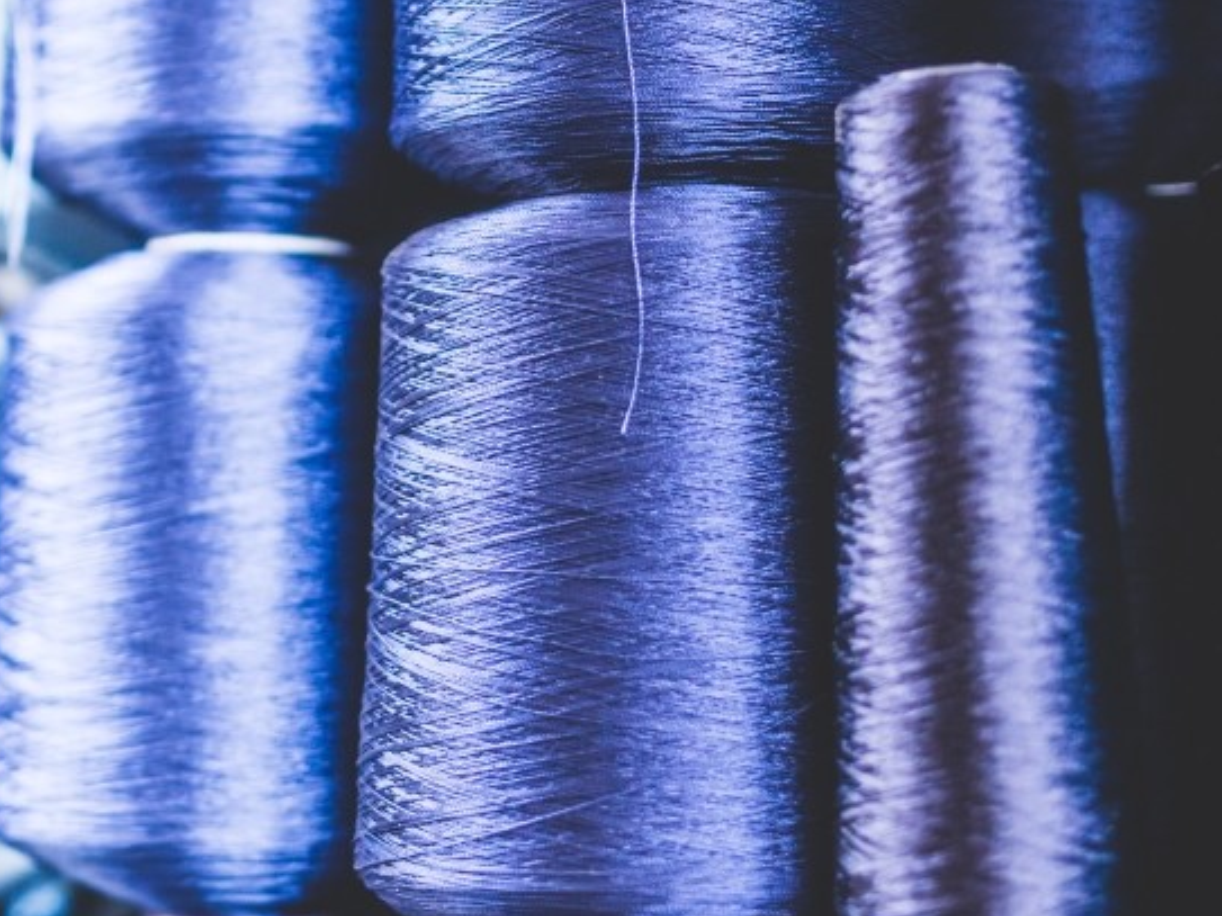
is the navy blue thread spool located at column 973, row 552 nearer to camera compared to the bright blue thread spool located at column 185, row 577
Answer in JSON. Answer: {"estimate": true}
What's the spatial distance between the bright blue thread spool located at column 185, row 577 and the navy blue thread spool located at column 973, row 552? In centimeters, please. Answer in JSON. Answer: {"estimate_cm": 22.8}
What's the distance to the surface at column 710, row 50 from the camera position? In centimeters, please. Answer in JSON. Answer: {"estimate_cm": 83.6}
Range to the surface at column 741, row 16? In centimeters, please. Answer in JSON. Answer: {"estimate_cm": 83.7}
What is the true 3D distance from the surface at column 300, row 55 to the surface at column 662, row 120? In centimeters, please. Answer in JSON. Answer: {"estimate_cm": 11.6}
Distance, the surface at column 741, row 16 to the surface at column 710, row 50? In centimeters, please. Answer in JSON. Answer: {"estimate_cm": 1.1}
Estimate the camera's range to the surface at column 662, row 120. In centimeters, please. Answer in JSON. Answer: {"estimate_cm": 83.9}
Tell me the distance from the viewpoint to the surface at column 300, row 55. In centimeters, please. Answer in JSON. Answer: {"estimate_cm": 91.0}
